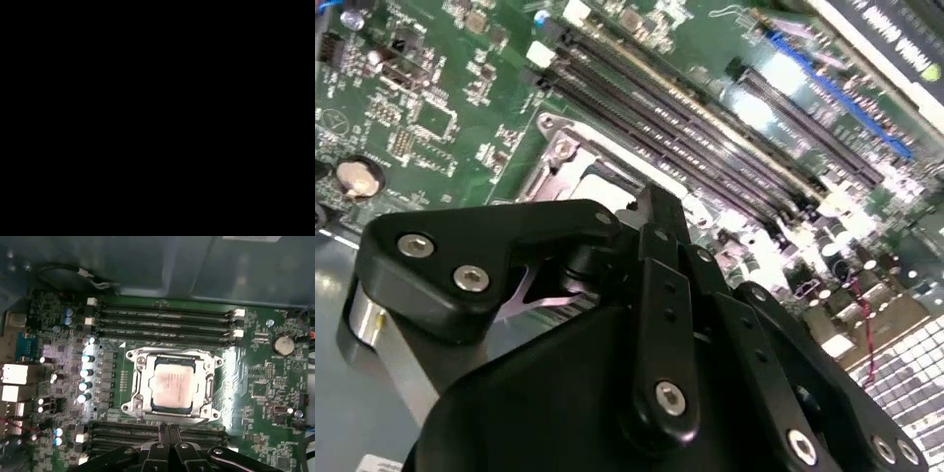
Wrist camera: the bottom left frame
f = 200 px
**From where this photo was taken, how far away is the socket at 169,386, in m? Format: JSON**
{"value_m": 0.200}

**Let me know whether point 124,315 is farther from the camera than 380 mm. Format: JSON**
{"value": false}

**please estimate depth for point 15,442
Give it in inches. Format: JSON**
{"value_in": 7.8}

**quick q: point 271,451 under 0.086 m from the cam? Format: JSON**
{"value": false}

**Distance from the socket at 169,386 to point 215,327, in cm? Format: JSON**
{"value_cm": 7.9}

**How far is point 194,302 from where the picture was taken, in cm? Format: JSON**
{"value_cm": 21.0}

